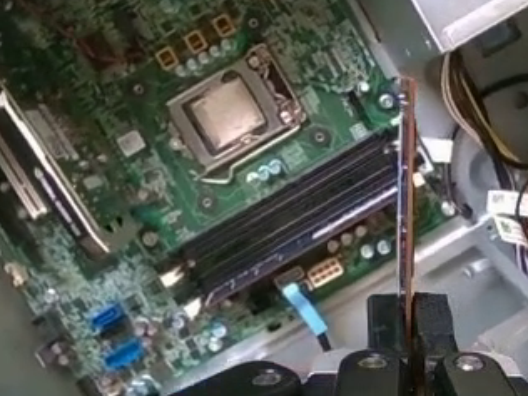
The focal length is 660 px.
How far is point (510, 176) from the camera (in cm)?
38.9
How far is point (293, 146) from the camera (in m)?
0.38
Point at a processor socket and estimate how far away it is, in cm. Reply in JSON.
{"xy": [244, 107], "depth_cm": 37.3}
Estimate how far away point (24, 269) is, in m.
0.38
